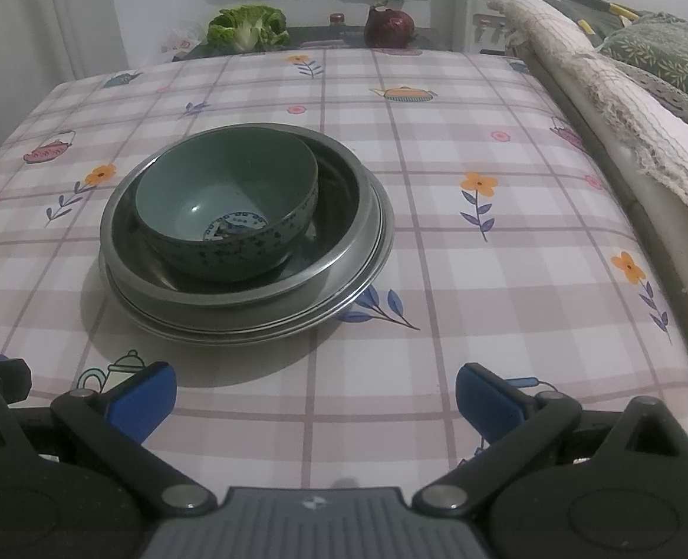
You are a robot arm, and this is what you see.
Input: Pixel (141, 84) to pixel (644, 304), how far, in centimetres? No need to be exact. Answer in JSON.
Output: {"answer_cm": 68}
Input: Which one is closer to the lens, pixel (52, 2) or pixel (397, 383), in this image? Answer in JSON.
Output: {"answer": "pixel (397, 383)"}
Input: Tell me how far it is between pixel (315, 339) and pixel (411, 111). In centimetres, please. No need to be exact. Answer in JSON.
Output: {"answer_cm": 31}
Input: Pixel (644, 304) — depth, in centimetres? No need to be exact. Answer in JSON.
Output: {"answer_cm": 27}
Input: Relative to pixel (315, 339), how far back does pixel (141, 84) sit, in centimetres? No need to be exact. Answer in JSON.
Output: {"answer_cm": 31}
